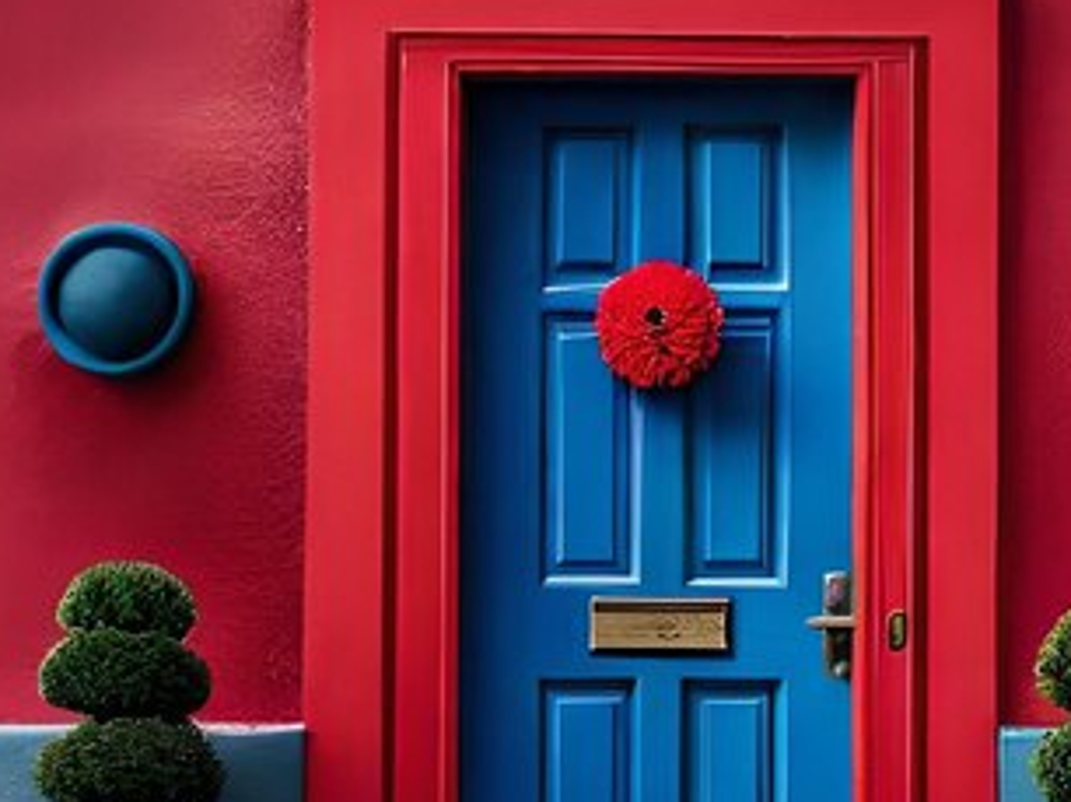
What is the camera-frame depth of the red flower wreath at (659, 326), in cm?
619.5
